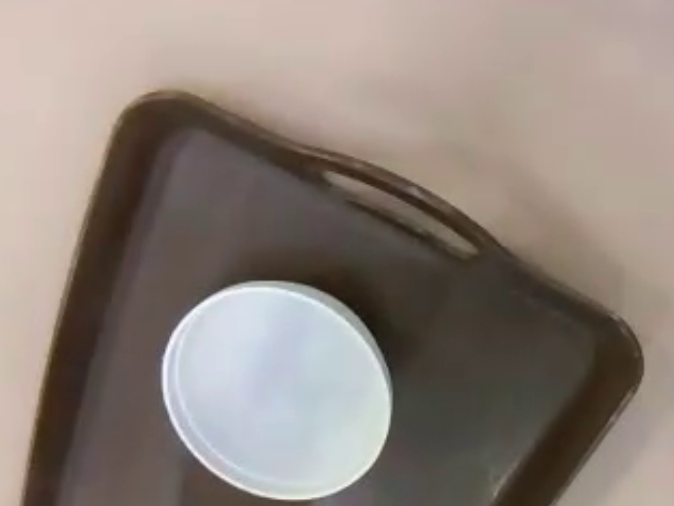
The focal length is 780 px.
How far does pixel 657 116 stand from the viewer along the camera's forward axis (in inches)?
13.44

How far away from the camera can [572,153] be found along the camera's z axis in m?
0.356

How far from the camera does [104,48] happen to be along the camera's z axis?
0.392 m

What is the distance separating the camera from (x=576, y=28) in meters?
0.338

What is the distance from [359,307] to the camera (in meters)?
0.402

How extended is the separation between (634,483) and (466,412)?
106 mm

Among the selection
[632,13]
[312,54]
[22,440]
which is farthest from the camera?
[22,440]

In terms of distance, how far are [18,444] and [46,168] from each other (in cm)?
19.4

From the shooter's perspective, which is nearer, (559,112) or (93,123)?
(559,112)

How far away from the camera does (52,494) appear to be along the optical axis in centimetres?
48.7

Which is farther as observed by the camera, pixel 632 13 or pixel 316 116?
pixel 316 116

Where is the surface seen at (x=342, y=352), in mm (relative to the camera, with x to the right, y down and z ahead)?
(2, 46, 359)

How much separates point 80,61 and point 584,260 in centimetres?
28.2

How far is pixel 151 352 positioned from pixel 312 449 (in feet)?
0.384

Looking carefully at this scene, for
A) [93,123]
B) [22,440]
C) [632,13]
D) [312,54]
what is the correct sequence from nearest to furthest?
[632,13] → [312,54] → [93,123] → [22,440]

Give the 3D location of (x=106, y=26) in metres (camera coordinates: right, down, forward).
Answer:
(-0.122, -0.120, 0.388)

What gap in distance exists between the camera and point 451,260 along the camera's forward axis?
381 millimetres

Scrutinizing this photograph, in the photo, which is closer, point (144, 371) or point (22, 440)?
point (144, 371)

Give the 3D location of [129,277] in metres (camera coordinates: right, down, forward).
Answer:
(-0.116, 0.012, 0.426)

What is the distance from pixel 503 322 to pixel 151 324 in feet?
0.638

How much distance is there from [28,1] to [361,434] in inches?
11.49

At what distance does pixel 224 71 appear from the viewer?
38.3 cm

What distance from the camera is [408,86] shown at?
1.195 ft
